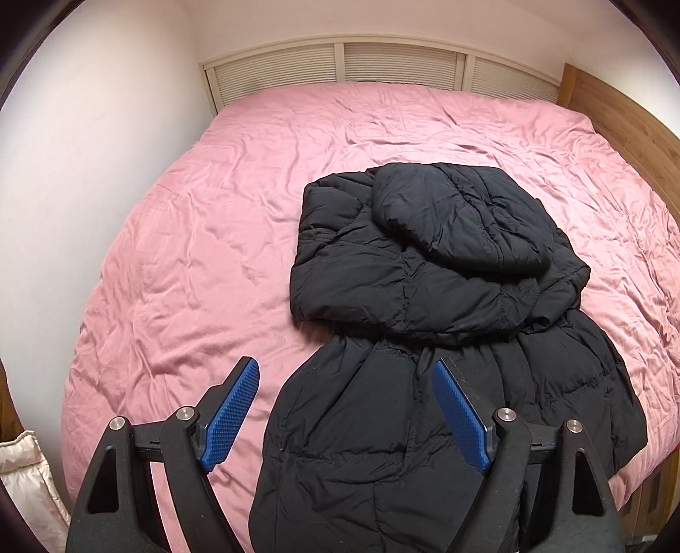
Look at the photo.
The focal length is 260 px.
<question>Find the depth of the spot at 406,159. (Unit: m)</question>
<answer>0.581 m</answer>
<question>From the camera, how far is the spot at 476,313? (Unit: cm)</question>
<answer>27.0 cm</answer>
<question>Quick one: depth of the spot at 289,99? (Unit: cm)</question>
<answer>87.7 cm</answer>
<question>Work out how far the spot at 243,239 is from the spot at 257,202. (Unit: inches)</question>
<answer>3.9 in</answer>
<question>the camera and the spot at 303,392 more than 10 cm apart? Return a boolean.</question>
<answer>true</answer>
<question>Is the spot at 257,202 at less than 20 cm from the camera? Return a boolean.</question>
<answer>false</answer>
